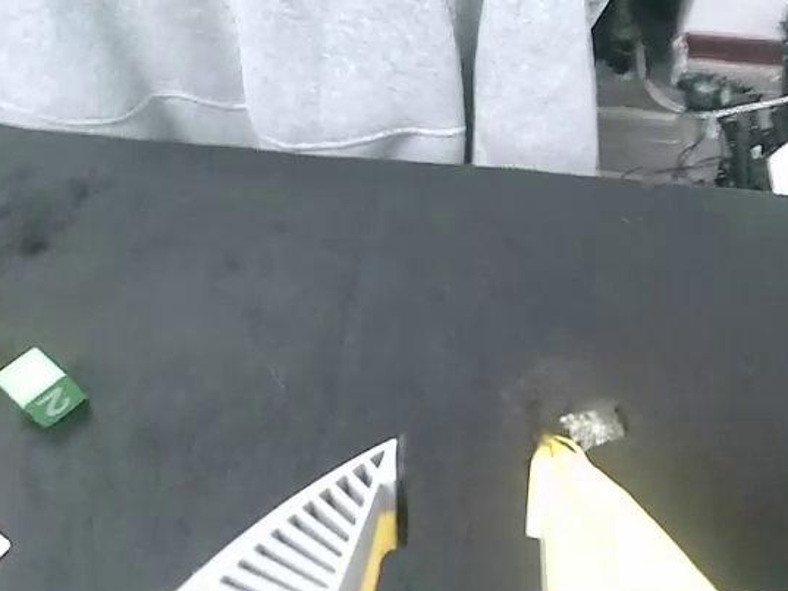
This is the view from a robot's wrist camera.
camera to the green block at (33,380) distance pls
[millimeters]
I'd say 393 millimeters.
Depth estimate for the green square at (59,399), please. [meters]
That's 0.400 meters.
